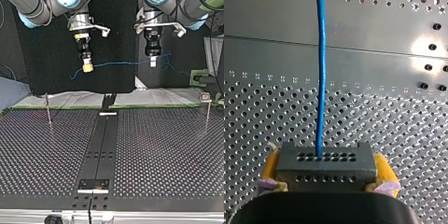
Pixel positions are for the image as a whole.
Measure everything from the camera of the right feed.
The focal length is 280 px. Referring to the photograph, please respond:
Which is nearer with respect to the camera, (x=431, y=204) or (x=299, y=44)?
(x=299, y=44)

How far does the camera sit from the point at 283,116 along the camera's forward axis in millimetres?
462

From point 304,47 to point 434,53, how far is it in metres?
0.201

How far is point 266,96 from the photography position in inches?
17.76

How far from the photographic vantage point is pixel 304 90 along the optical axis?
45.2 centimetres

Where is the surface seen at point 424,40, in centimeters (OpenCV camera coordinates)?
(13.4, -10.9, 44.0)

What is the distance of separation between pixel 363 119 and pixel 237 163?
23.3 cm

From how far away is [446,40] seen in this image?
44.1 cm

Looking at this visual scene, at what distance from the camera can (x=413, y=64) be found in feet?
1.474

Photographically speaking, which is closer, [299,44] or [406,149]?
[299,44]

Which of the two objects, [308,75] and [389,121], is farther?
[389,121]

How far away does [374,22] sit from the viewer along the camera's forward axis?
428 mm

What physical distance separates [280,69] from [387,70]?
6.66 inches

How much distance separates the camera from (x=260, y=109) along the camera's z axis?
1.498 feet

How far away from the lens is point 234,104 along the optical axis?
0.452m

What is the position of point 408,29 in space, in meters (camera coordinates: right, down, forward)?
(0.109, -0.124, 0.434)

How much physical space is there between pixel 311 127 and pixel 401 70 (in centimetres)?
17.3
